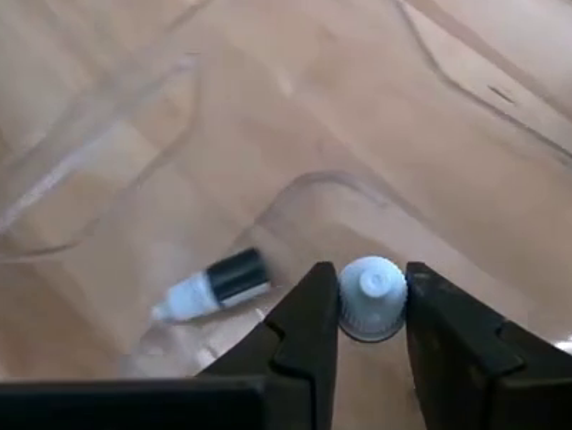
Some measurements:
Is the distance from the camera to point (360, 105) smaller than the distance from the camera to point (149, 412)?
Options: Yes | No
No
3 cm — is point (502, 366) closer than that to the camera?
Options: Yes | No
No
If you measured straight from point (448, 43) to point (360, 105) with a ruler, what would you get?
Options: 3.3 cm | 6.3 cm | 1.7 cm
6.3 cm
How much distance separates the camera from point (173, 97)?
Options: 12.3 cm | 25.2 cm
25.2 cm
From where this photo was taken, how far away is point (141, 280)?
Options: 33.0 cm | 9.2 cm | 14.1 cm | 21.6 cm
21.6 cm
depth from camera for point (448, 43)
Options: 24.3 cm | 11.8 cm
24.3 cm
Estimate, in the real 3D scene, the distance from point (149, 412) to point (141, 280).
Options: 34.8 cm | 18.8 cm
18.8 cm
